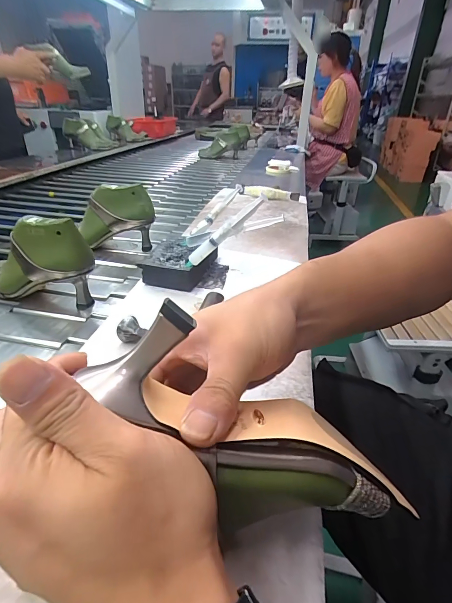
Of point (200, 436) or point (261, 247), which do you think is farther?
point (261, 247)

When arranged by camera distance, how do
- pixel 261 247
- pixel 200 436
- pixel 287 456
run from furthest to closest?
1. pixel 261 247
2. pixel 287 456
3. pixel 200 436

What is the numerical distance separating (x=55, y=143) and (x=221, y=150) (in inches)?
44.21

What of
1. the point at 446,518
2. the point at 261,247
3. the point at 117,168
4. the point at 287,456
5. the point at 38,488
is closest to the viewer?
the point at 38,488

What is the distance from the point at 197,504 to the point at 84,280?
444 millimetres

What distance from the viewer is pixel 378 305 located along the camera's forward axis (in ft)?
0.950

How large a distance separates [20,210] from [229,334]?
3.428 feet

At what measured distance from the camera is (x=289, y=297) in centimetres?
23.2

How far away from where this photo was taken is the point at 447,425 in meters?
0.442

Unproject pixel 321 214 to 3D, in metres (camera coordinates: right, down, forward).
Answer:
(0.694, -0.632, 2.490)

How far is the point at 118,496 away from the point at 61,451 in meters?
0.030

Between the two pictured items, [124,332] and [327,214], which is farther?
[327,214]

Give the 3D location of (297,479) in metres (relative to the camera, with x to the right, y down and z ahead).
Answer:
(0.038, 0.094, 0.181)

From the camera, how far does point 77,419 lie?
0.138 meters

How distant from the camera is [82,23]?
6.863 feet

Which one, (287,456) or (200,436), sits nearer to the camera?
(200,436)

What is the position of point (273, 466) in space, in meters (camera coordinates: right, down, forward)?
(0.025, 0.087, 0.181)

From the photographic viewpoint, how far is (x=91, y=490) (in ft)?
0.406

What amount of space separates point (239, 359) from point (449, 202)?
70.83 inches

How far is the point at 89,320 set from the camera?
1.699ft

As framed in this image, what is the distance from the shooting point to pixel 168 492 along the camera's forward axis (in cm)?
13.6

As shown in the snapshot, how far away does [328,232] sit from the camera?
8.439 feet

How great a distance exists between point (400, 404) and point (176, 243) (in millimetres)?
413
